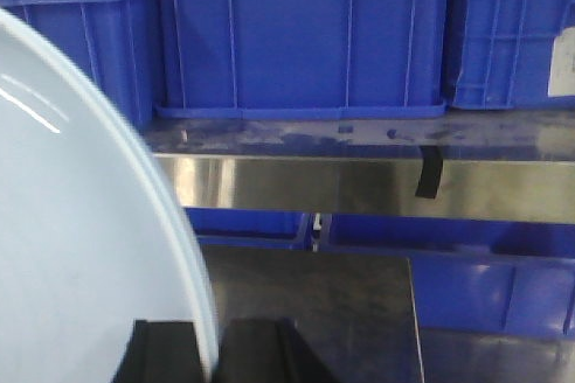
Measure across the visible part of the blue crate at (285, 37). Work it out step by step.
Physical span ≈ 32.8 cm
Edge pixels: (164, 39), (442, 35)
Span in pixels = √((442 - 164)² + (39 - 35)²) = 278 px
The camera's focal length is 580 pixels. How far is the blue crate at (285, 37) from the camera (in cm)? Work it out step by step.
Distance = focal length · physical span / span in pixels = 580 · 32.8 / 278 = 68.4 cm
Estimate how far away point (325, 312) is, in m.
0.503
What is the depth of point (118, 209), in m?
0.147
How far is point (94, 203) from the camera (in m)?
0.155
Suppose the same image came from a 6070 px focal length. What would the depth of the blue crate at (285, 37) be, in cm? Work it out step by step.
Distance = focal length · physical span / span in pixels = 6070 · 32.8 / 278 = 716.2 cm
